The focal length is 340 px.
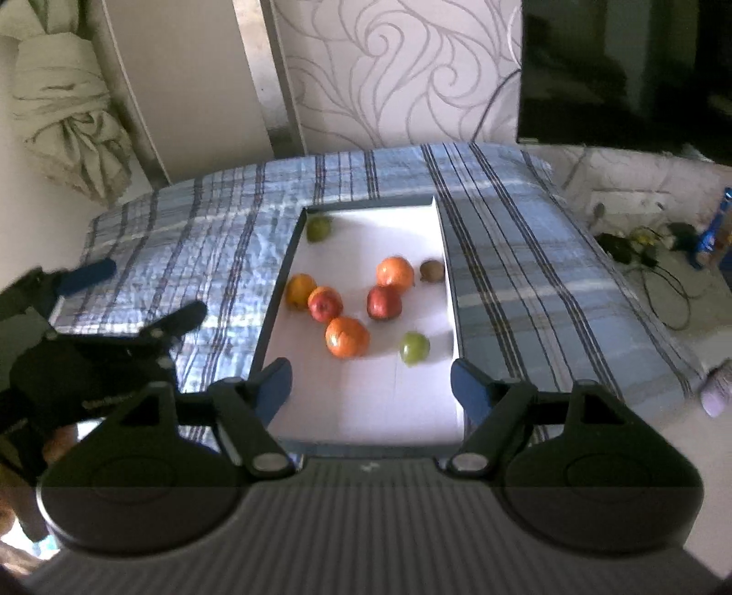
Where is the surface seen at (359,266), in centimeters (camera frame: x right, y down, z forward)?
(-1.3, -1.8, 39.3)

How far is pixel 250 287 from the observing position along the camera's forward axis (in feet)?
1.309

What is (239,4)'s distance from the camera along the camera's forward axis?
413 mm

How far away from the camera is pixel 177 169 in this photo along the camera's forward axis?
666 millimetres

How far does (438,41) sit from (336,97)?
9.40 inches

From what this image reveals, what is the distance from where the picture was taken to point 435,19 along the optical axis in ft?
1.633

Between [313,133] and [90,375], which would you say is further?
[313,133]

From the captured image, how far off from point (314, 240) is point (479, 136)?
1.588 feet

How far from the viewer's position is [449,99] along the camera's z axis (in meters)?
0.624

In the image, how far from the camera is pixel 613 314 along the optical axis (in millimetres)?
295

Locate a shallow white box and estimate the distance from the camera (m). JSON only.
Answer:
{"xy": [366, 402], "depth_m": 0.277}

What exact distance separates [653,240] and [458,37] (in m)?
0.898

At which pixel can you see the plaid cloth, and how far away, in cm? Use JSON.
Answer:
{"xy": [526, 284], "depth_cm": 34.7}

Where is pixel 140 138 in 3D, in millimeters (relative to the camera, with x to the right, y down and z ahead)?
(-521, -322, 588)

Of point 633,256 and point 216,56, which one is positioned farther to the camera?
point 633,256

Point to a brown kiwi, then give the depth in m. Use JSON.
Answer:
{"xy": [431, 270], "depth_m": 0.352}

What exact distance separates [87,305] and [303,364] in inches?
16.83

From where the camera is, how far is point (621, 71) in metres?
0.453

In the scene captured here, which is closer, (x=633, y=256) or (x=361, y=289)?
(x=361, y=289)

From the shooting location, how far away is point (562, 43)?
43.9 cm
